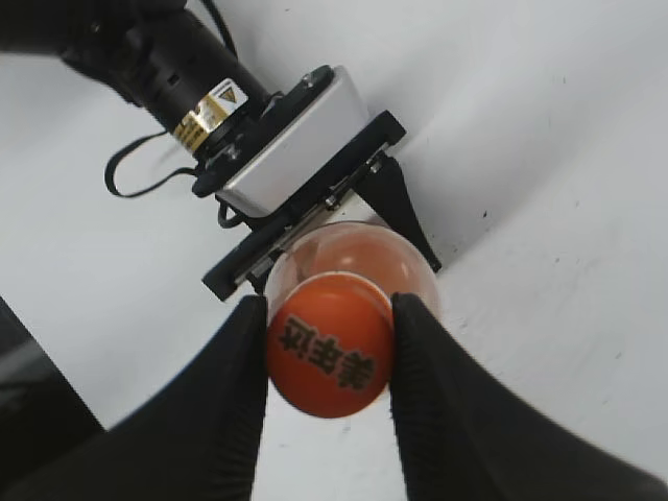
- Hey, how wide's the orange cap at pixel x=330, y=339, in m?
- 0.027 m
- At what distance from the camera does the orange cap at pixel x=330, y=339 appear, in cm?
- 10.6 cm
